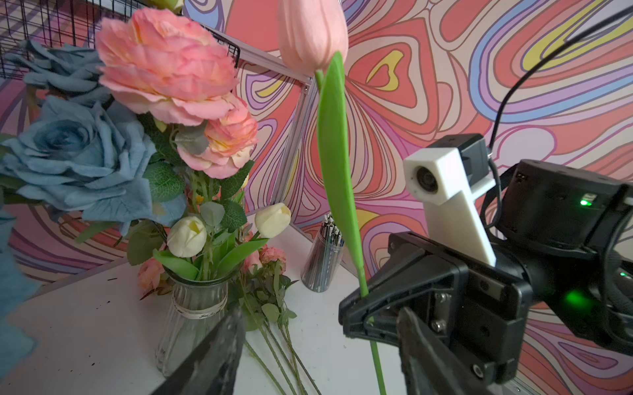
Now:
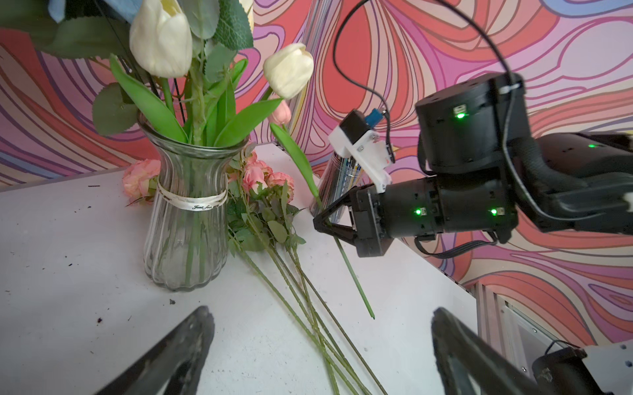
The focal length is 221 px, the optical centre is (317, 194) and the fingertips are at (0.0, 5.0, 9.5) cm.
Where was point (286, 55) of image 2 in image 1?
[271, 214]
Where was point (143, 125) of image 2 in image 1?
[167, 269]
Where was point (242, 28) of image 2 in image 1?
[239, 216]
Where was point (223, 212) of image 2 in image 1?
[224, 309]
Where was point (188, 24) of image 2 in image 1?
[205, 231]
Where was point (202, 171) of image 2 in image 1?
[208, 290]
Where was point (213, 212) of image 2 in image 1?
[215, 315]
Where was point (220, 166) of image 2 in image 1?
[222, 284]
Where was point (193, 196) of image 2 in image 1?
[200, 308]
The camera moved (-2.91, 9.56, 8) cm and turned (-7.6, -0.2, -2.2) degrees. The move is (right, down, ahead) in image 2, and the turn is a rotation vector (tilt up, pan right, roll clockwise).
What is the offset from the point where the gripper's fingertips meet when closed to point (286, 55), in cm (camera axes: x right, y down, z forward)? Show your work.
Match in image 1: (271, 214)
Lens distortion: small, but non-square pixels can throw off triangulation
Depth ≈ 18.6 cm
Right of the camera ≈ -2.7 cm
Down from the camera ≈ -11.0 cm
Offset = (right, down, depth) - fingertips = (-2.7, -11.0, 18.6) - (0.0, 5.0, 9.5) = (-2.7, -16.0, 9.1) cm
Would closing now pinch that exact spot? no
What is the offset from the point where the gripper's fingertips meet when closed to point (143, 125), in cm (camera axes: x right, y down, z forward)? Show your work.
Match in image 1: (167, 269)
Lens distortion: small, but non-square pixels can throw off triangulation
Depth ≈ 18.7 cm
Right of the camera ≈ -14.8 cm
Down from the camera ≈ -5.5 cm
Offset = (right, down, depth) - fingertips = (-14.8, -5.5, 18.7) - (0.0, 5.0, 9.5) = (-14.8, -10.5, 9.2) cm
Would closing now pinch that exact spot? no
